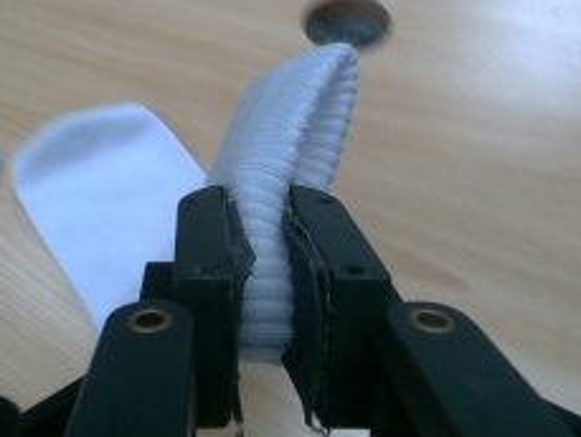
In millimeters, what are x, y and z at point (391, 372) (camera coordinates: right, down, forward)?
(12, 19, 71)

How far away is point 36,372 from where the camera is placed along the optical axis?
8.91 inches

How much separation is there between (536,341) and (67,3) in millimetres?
323

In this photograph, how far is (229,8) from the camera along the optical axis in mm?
333

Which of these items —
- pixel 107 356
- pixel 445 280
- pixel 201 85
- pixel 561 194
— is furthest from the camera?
pixel 201 85

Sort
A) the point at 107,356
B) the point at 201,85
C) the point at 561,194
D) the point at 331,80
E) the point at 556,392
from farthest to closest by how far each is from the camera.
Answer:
the point at 201,85 → the point at 561,194 → the point at 556,392 → the point at 331,80 → the point at 107,356

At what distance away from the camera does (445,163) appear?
0.914 feet

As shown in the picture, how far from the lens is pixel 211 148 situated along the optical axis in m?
0.283

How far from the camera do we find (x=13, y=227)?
26.0cm

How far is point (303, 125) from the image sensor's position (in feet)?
0.420

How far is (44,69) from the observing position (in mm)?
311

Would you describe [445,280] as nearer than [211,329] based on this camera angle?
No

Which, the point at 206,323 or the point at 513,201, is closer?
the point at 206,323

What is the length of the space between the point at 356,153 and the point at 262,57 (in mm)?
83

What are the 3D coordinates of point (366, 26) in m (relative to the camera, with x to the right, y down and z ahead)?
(0.044, -0.113, 0.330)

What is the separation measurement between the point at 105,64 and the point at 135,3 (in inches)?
2.08

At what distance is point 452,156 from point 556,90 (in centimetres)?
6.9

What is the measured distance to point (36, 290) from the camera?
0.244m

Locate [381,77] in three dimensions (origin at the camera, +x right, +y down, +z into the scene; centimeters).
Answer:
(4.8, -7.6, 30.5)

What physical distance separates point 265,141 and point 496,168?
7.22 inches

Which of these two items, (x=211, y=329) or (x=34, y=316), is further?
(x=34, y=316)

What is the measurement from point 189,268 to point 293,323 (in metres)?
0.023

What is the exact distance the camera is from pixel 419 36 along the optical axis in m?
0.319
